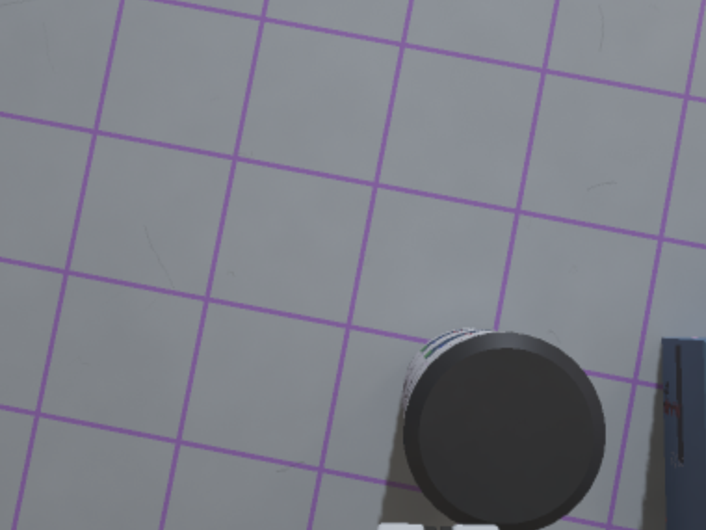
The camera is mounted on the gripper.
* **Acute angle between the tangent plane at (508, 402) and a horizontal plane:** 0°
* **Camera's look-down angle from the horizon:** 85°
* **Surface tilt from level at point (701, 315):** 0°
